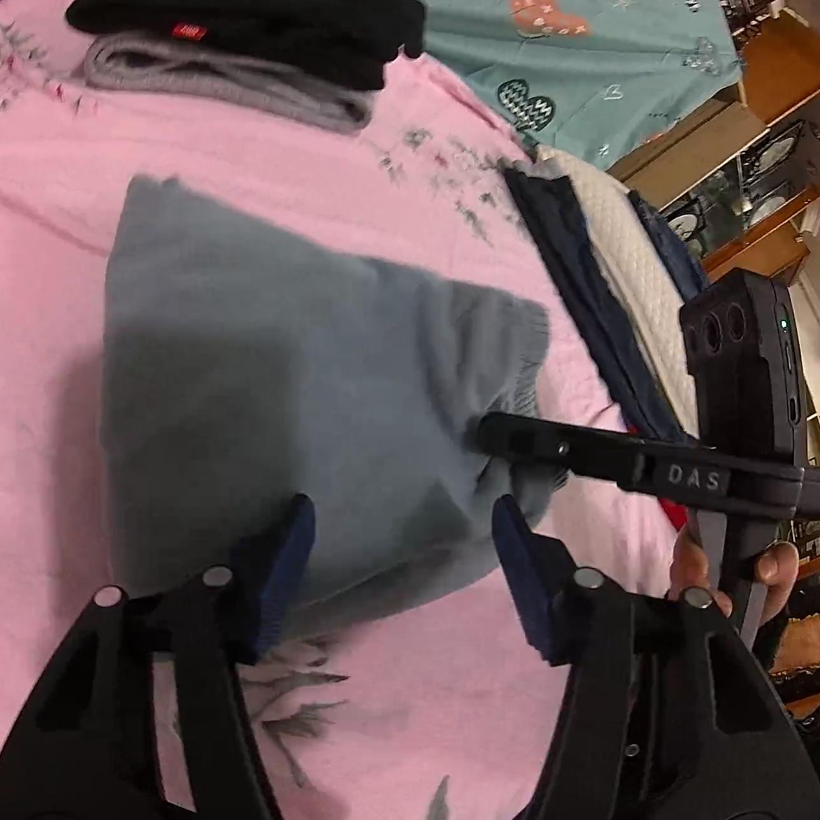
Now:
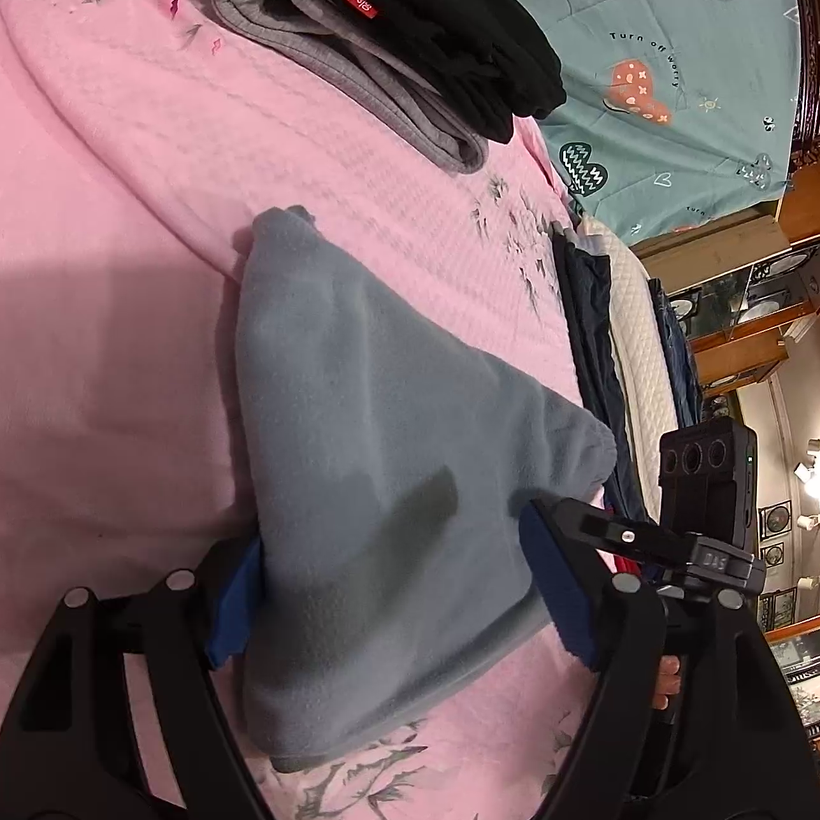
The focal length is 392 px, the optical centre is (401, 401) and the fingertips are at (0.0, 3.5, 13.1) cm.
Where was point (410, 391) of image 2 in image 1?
[275, 302]
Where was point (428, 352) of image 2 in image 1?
[289, 261]
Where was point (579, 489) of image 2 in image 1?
[502, 378]
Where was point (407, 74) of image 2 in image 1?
[262, 65]
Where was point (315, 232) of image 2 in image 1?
[175, 195]
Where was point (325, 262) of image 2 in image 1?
[185, 215]
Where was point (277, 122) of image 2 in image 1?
[157, 144]
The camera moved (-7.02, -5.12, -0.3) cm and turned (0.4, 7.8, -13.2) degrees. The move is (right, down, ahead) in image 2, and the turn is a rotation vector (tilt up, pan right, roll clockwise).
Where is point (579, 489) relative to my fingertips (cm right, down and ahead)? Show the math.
In image 1: (502, 378)
Lens distortion: too large to triangulate
Depth by eye ≈ 19.7 cm
Right of the camera ≈ 9.8 cm
Down from the camera ≈ 4.8 cm
Offset = (right, down, depth) - fingertips = (9.8, 4.8, 19.7) - (0.0, 3.5, 13.1) = (9.8, 1.3, 6.6) cm
Between the fingers? no
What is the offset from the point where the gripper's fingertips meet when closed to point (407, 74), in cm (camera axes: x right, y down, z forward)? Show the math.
In image 1: (262, 65)
Lens distortion: too large to triangulate
Depth by eye ≈ 18.5 cm
Right of the camera ≈ 0.4 cm
Down from the camera ≈ -20.9 cm
Offset = (right, down, depth) - fingertips = (0.4, -20.9, 18.5) - (0.0, 3.5, 13.1) = (0.4, -24.4, 5.4) cm
Between the fingers? no
